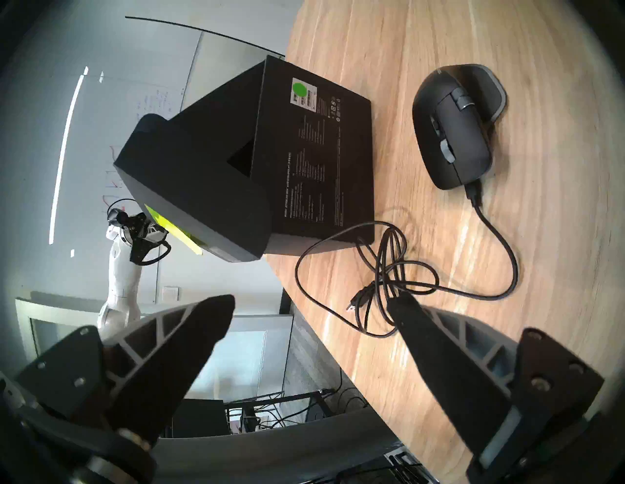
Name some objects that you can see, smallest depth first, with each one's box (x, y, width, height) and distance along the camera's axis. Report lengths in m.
- black computer mouse: [413, 64, 93, 126], 0.160 m
- black cardboard box: [115, 56, 259, 206], 0.243 m

